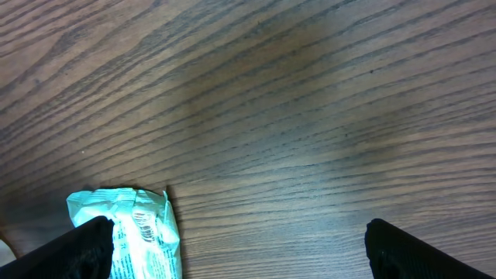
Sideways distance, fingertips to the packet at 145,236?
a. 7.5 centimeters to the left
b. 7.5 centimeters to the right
a. 7.5 centimeters to the left

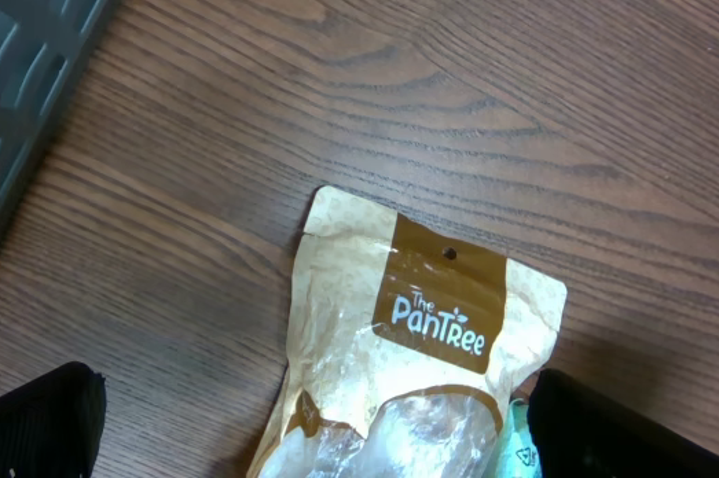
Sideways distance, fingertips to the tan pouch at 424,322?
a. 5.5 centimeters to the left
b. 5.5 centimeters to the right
b. 5.5 centimeters to the right

